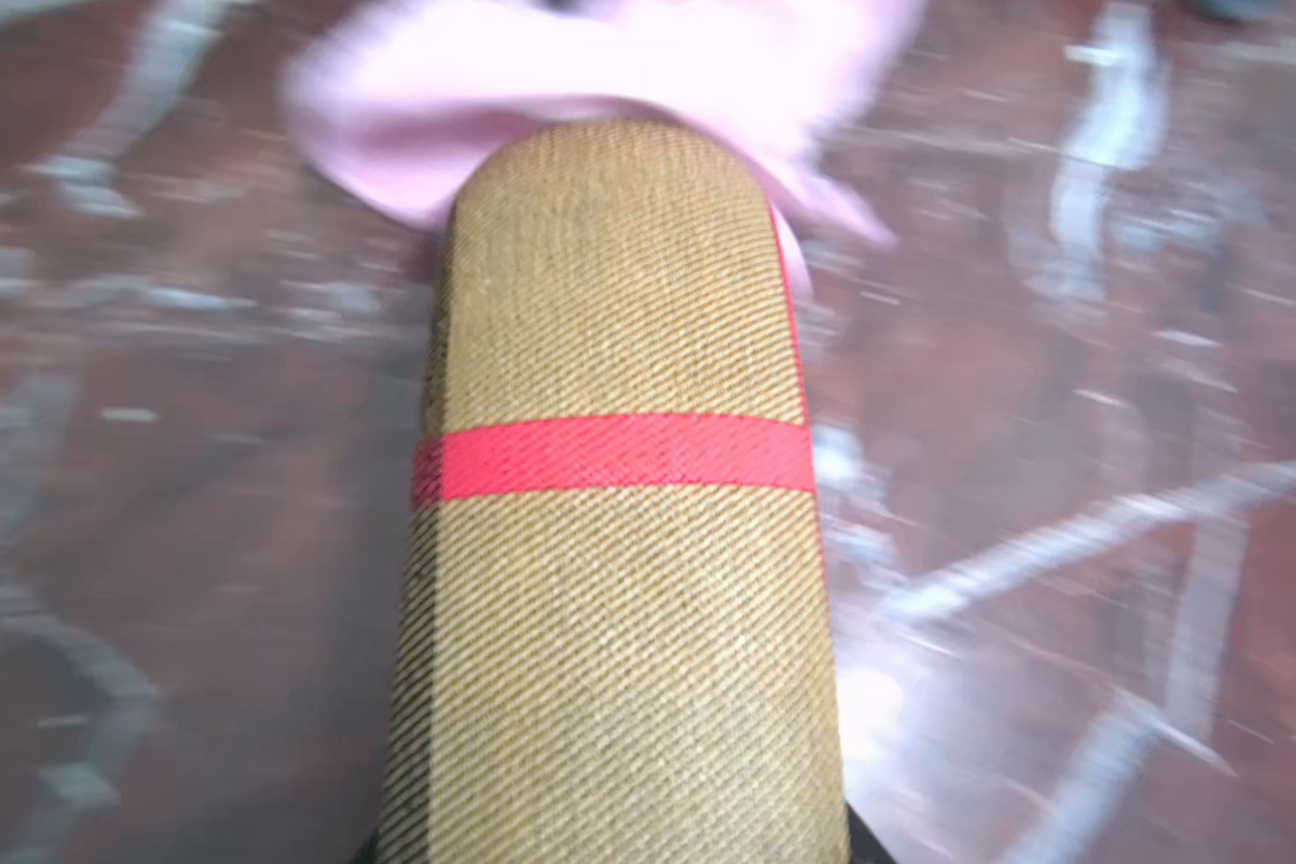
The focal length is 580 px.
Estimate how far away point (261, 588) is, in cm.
10.5
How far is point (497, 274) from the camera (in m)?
0.09
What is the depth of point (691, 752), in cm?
6.6
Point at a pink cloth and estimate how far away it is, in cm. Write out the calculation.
Location: (799, 34)
Opposite edges: (288, 83), (873, 100)
Size in the image = √((873 − 288)² + (100 − 83)²) = 585 px
True size ≈ 14.3 cm
Depth = focal length × true size / size in the image = 580 × 14.3 / 585 = 14.2 cm
